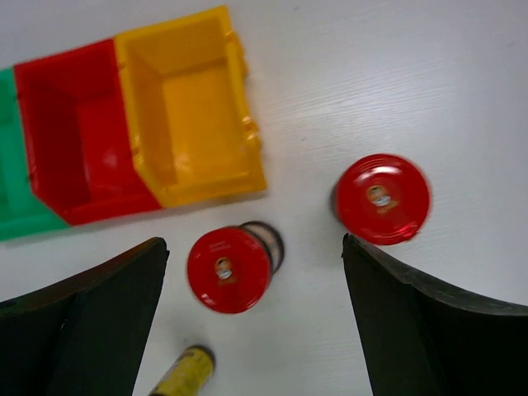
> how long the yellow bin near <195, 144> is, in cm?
18.1cm
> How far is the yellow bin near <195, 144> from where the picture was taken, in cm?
38.8cm
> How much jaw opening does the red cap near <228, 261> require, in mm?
64mm
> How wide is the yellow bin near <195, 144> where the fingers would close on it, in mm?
118mm
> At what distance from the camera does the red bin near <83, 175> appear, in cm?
40.2cm
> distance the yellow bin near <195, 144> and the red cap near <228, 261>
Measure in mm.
189mm
